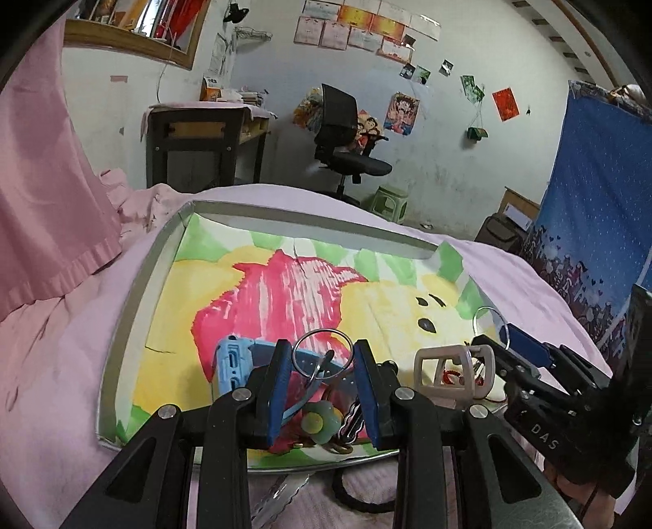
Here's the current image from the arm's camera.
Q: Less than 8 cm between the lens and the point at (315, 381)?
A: No.
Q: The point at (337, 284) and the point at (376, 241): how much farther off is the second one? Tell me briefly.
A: Looks like 8.2 cm.
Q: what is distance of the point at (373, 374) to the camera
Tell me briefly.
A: About 9.0 cm.
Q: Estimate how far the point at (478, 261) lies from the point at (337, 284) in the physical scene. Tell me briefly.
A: The distance is about 41.3 cm.
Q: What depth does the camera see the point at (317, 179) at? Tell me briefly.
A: It's roughly 198.2 cm from the lens.
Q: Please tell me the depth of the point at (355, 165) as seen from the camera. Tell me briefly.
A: Looks like 145.8 cm.
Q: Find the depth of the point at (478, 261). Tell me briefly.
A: That's 48.3 cm.
